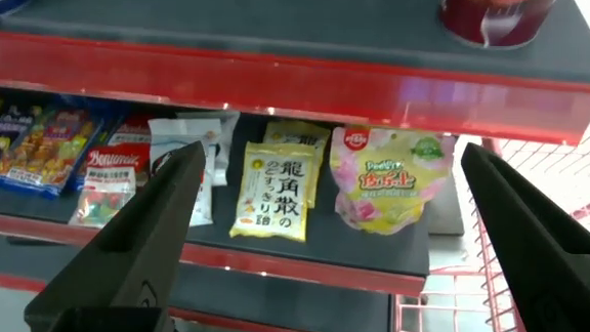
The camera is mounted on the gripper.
Distance from the spot at (x=342, y=321) to the spot at (x=27, y=28), in cm? Reply in plain English.

The distance from the spot at (x=27, y=28) to the spot at (x=342, y=321) is 85.8 cm.

Depth to the spot at (x=395, y=51), please. (Unit: cm) Reply in plain English.

The depth of the spot at (x=395, y=51) is 20.5 cm.

Between the spot at (x=395, y=51) and the spot at (x=125, y=56), what's the distance, in cm? Reply in plain English.

The distance of the spot at (x=395, y=51) from the spot at (x=125, y=56) is about 18.0 cm.

what's the real distance the spot at (x=313, y=298) to the spot at (x=413, y=195)
(Unit: cm) Reply in plain English.

As the crow flies, the spot at (x=313, y=298) to the spot at (x=413, y=195) is 52.7 cm.

Estimate depth: the spot at (x=413, y=195). (Unit: cm) Reply in plain English.

In camera coordinates, the spot at (x=413, y=195) has a depth of 49.5 cm.

Tell me the distance from the camera to the spot at (x=27, y=28). (Unit: cm) Reply in plain English.

The estimated depth of the spot at (x=27, y=28) from the camera is 24.7 cm.

